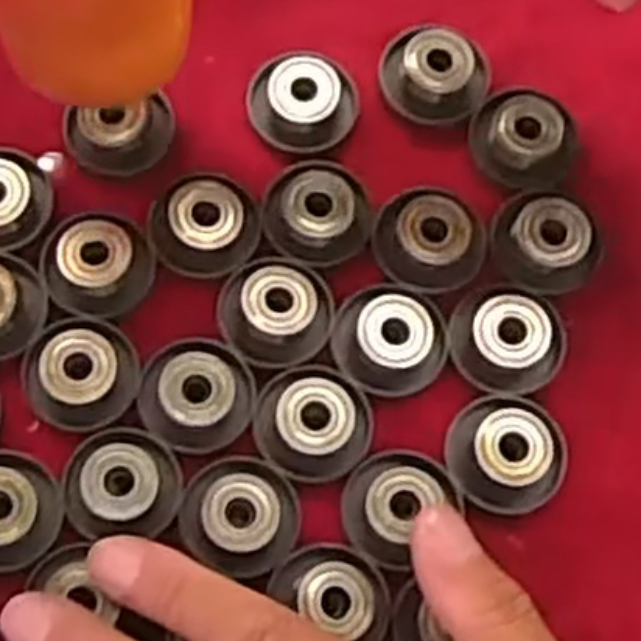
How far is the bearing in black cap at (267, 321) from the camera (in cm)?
31.7
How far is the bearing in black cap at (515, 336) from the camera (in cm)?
31.4
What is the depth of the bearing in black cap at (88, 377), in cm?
31.2
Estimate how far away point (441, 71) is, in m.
0.328
